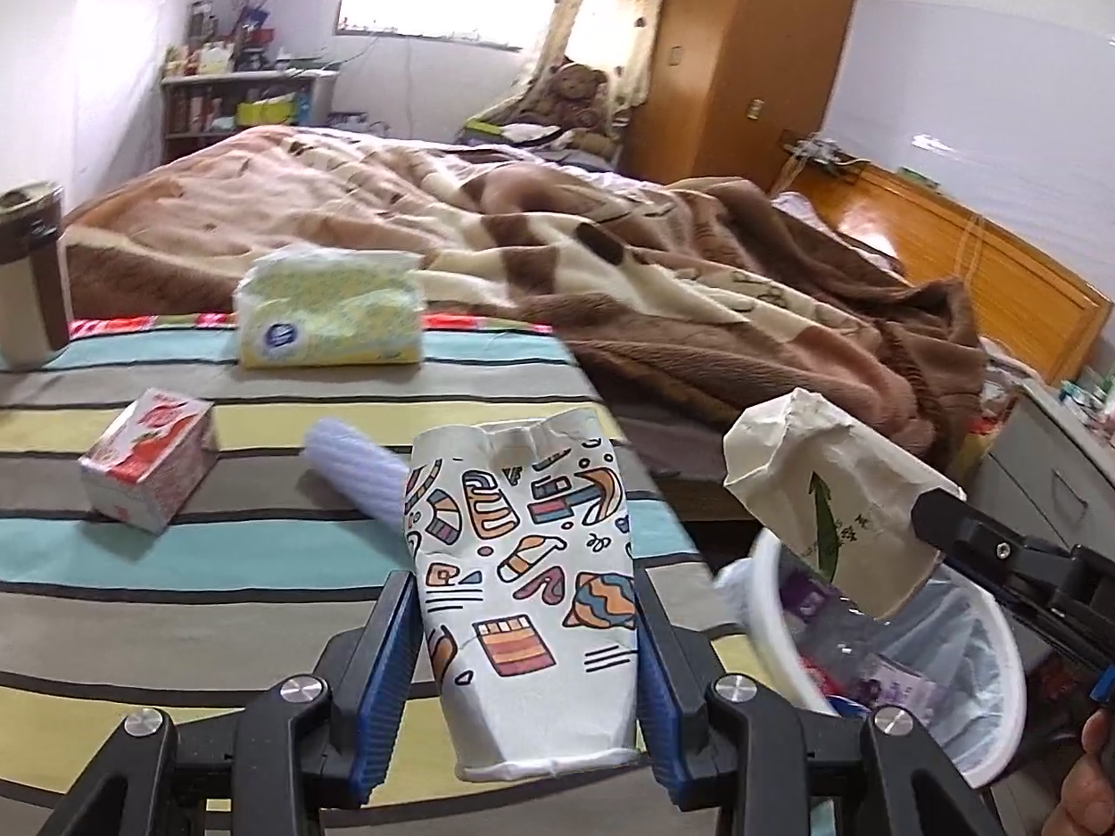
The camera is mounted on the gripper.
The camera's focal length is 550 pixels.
Sliding the pink-patterned carton at x=158, y=450 over to the white trash bin at x=951, y=624 would move it in the image in this vertical direction: down.
direction to move the pink-patterned carton at x=158, y=450 to reach the white trash bin at x=951, y=624, left or right: right
The photo shows the pink-patterned carton at x=158, y=450, relative to the patterned paper bag at x=515, y=515, on the left.
the depth move for the patterned paper bag at x=515, y=515 to reach the pink-patterned carton at x=158, y=450, relative to the camera, is farther
